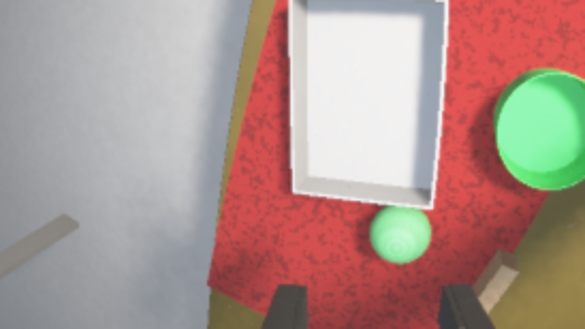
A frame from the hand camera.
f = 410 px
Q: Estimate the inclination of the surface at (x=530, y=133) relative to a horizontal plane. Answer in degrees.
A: 0
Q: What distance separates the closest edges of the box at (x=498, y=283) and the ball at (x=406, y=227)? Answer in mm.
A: 85
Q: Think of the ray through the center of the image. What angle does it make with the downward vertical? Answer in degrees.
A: 29
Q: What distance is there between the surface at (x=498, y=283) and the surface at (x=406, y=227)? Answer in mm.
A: 132
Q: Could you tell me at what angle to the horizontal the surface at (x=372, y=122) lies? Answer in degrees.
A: 0
